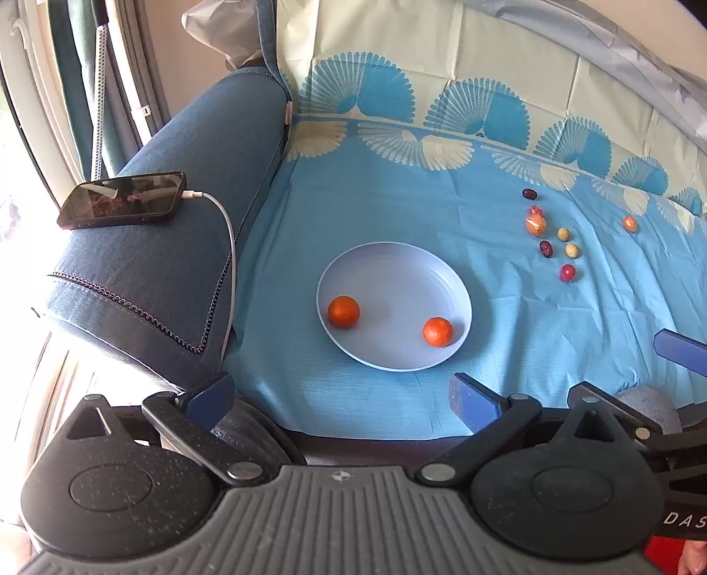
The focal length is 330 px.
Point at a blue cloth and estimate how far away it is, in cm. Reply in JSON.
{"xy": [541, 336], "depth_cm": 39.8}
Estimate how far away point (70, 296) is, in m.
0.22
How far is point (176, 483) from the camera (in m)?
0.05
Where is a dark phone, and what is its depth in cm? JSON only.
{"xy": [148, 198], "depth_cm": 29.8}
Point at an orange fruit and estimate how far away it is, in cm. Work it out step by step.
Location: (344, 312)
Edge pixels: (343, 295), (343, 328)
Apparent span = 328 - 295 = 33 px
Real span ≈ 3.9 cm
Depth = focal length · real span / apparent span = 330 · 3.9 / 33 = 39.0 cm
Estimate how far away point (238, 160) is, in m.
0.44
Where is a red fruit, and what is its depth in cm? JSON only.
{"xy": [568, 272], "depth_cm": 44.9}
